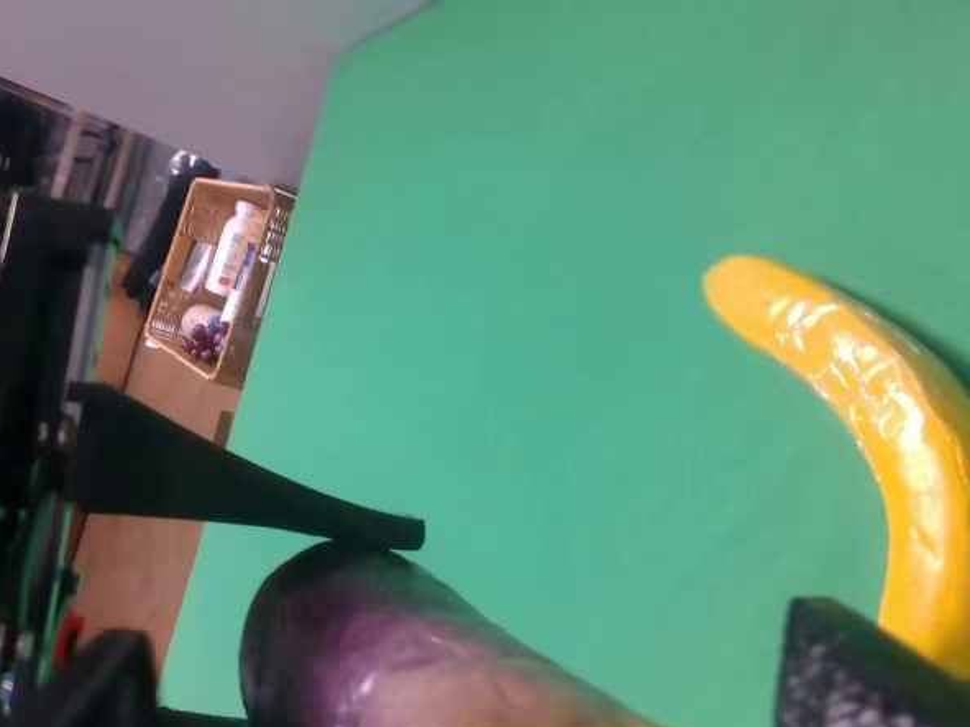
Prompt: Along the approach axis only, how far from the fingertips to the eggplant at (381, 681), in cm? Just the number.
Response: 1.1

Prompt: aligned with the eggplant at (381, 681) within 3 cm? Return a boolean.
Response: true

